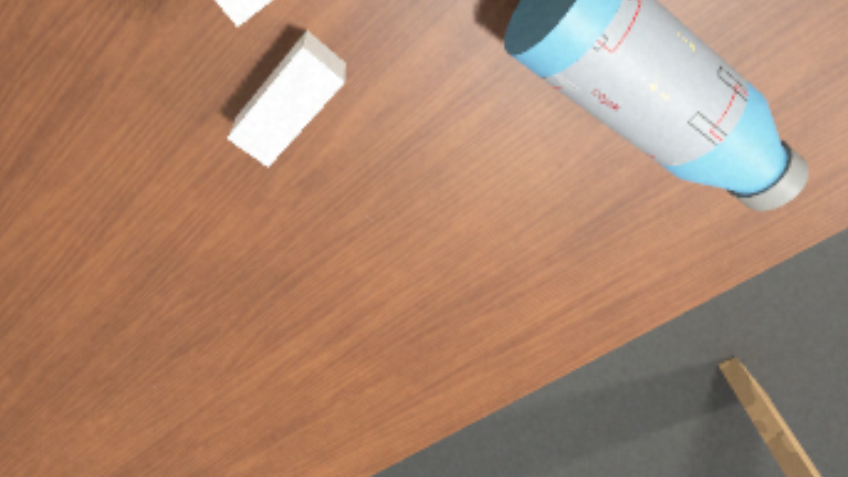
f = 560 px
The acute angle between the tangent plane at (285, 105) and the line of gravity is 90 degrees.
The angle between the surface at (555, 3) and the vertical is 0 degrees.
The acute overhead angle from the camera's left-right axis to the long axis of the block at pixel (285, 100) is 45 degrees.
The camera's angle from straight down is 38 degrees.
